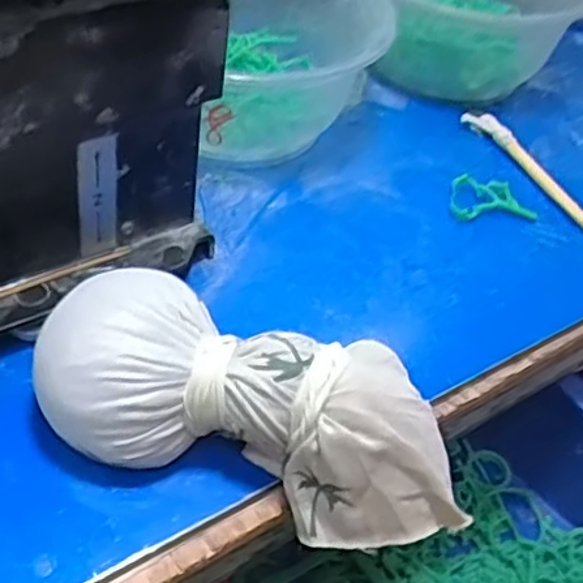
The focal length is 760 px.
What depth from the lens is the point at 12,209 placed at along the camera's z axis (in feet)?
0.836

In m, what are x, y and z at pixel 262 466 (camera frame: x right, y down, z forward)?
(-0.010, 0.059, 0.254)

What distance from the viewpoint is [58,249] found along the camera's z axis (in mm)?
278

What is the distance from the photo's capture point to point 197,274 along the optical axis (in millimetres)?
317

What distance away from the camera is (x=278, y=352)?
235 mm

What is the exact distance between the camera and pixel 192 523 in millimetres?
237

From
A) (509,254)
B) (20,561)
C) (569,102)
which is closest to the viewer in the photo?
(20,561)

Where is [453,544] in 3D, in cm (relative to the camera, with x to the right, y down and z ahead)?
(8.4, 13.2, 39.6)

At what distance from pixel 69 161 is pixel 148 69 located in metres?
0.040

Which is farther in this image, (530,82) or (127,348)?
(530,82)

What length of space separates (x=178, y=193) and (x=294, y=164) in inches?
3.79

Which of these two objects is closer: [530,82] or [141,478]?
[141,478]

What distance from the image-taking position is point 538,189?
388mm

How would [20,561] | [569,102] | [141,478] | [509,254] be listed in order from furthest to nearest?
[569,102] > [509,254] > [141,478] > [20,561]

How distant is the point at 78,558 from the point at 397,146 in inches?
10.26

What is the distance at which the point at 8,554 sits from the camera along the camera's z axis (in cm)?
21.9

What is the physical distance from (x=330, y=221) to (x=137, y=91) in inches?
4.87

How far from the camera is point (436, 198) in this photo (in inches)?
14.46

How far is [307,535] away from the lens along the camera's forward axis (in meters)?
0.243

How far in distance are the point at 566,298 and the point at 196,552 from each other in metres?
0.195

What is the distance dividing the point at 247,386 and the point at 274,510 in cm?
4.8

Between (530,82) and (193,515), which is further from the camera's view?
(530,82)

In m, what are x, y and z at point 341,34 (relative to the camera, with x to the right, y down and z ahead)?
(0.024, -0.129, 0.403)
